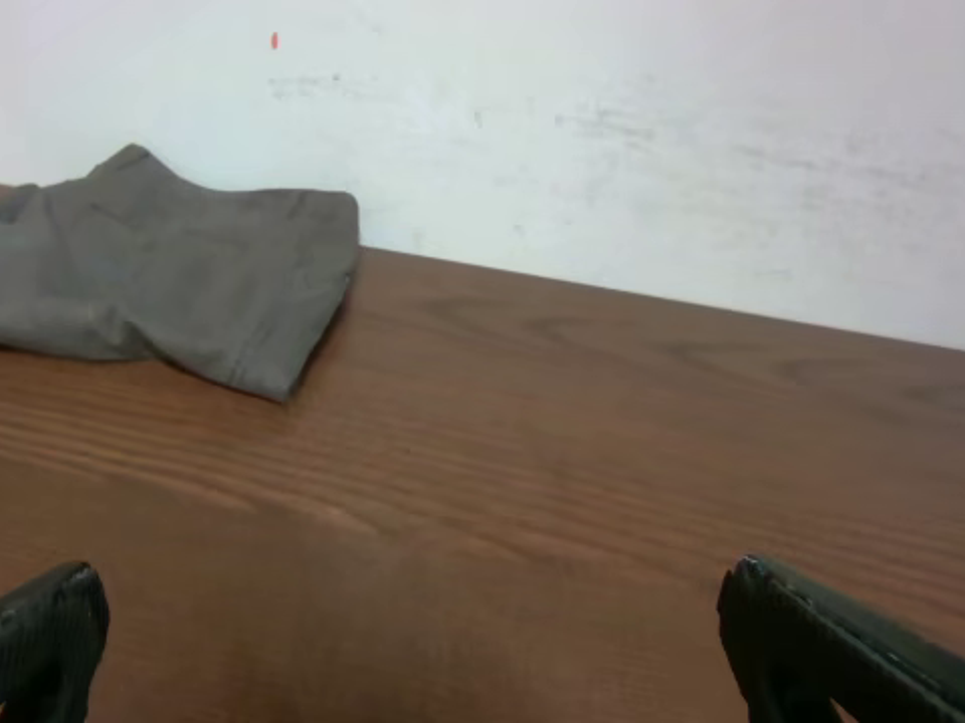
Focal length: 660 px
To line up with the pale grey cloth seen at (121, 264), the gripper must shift left.
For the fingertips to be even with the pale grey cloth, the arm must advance 37.7 centimeters.
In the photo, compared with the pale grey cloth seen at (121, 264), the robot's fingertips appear lower.
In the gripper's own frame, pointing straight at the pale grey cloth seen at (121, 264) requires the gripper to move down.
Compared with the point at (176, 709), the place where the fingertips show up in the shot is higher.
